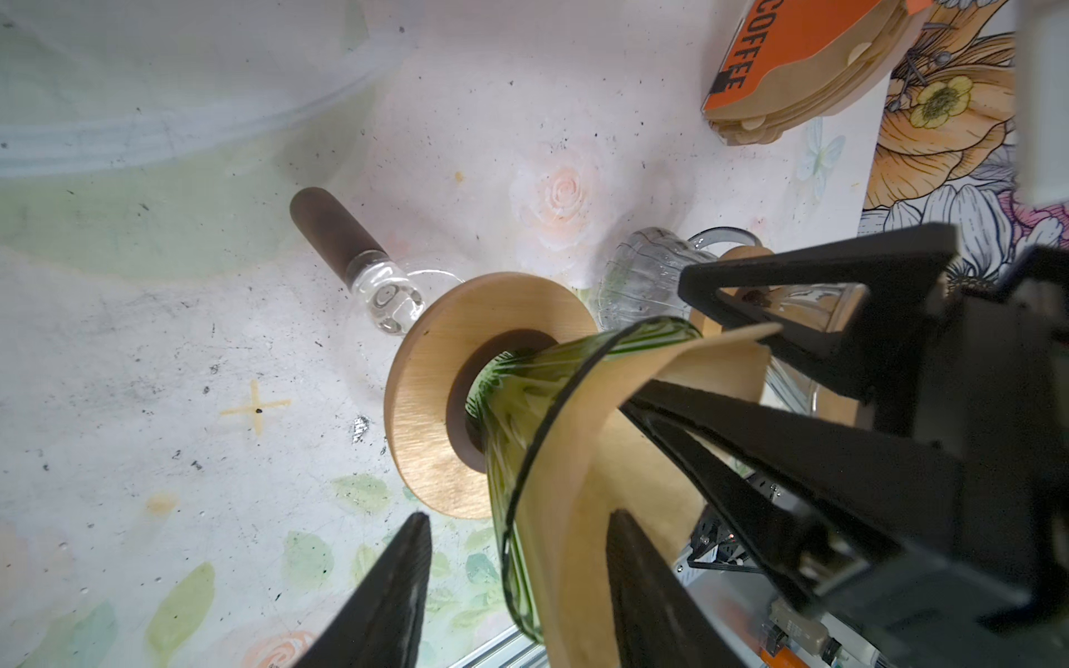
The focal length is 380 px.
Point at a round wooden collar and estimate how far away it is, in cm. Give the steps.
Position in the image: (506, 312)
Opposite edges: (411, 489), (534, 276)
Apparent size = √((534 − 411)² + (489 − 276)²) = 246 px
Real size ≈ 9.0 cm
Depth = focal length × real size ÷ apparent size = 380 × 9.0 ÷ 246 = 13.9 cm
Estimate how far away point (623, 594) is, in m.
0.08
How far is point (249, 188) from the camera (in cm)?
19.4
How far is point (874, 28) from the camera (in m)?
0.30
